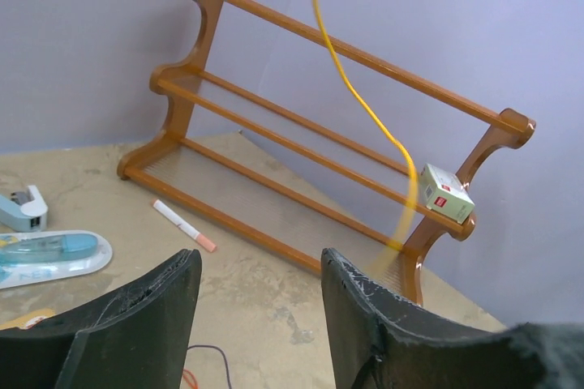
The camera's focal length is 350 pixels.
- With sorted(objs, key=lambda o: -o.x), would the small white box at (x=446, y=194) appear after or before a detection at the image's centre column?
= before
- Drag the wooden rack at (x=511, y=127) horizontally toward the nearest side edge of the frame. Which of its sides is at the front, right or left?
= right
